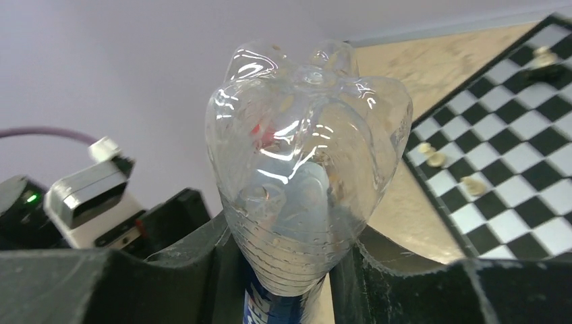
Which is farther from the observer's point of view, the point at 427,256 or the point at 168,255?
the point at 427,256

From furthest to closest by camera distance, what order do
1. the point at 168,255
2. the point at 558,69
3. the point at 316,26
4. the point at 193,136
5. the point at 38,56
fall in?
1. the point at 316,26
2. the point at 193,136
3. the point at 38,56
4. the point at 558,69
5. the point at 168,255

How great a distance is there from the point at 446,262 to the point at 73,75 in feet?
2.534

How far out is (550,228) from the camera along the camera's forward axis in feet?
1.174

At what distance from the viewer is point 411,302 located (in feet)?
0.202

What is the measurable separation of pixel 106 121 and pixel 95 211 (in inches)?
19.94

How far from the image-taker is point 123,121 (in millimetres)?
657

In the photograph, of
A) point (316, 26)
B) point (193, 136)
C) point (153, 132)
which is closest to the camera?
point (153, 132)

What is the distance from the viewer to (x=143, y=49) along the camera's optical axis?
2.123 feet

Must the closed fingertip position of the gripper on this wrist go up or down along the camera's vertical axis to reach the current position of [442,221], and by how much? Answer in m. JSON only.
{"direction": "down", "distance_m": 0.060}

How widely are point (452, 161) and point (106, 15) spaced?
725 mm

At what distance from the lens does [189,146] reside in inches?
29.60

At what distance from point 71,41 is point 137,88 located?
0.142 m

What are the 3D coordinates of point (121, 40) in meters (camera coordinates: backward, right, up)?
(-0.622, -0.364, 0.269)

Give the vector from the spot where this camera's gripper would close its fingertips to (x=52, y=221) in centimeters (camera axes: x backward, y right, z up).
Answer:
(-10.1, -20.4, -2.1)

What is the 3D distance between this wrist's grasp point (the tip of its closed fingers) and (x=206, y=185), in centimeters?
69.1

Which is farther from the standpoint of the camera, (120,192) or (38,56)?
(38,56)

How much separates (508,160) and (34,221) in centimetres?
56.0

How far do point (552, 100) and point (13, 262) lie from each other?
1.830 feet

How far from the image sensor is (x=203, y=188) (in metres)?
0.796

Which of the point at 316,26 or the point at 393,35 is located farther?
the point at 316,26

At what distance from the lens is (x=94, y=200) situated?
0.207 m

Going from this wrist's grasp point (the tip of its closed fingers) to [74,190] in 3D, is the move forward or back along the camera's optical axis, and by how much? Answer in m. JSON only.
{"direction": "forward", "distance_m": 0.050}

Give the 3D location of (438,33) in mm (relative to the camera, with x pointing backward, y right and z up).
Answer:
(-631, 319, 288)

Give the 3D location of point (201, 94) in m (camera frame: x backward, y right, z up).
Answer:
(-0.739, -0.228, 0.180)

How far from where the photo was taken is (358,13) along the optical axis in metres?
0.735

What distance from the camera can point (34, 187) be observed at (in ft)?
0.808
